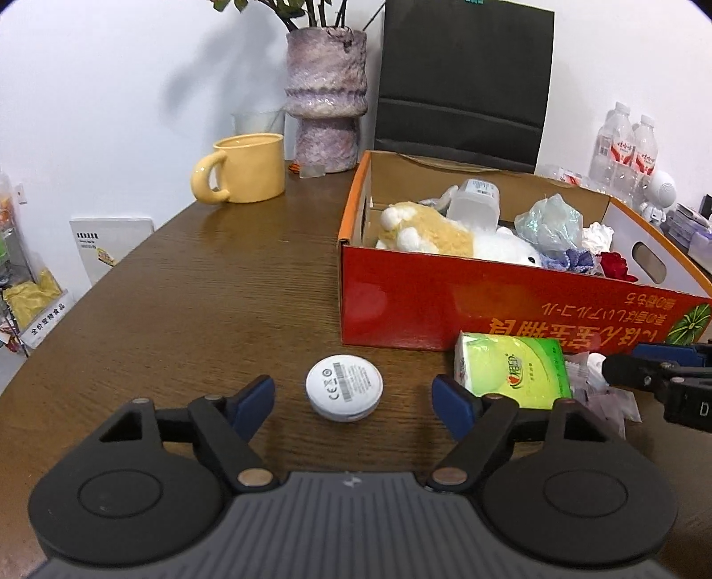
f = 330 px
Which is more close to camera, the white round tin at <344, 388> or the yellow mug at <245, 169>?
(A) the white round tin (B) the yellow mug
A
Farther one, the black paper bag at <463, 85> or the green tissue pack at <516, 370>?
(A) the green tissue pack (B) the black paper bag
B
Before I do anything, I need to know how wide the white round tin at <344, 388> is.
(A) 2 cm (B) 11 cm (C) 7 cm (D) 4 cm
D
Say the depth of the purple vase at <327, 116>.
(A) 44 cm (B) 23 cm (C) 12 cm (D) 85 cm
A
